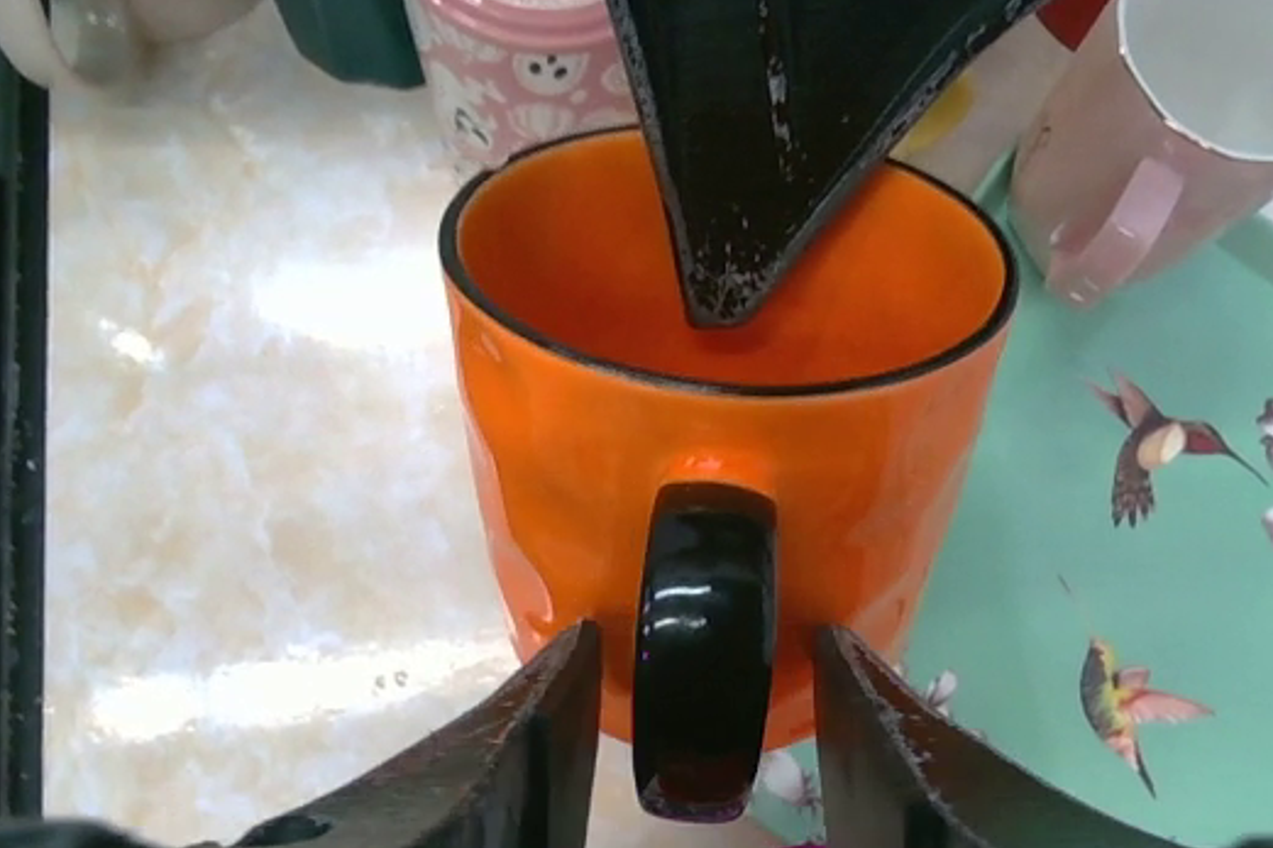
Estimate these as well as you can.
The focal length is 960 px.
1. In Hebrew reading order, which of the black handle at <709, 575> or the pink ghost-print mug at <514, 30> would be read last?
The pink ghost-print mug.
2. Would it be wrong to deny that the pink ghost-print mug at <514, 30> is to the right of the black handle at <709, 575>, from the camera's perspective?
No.
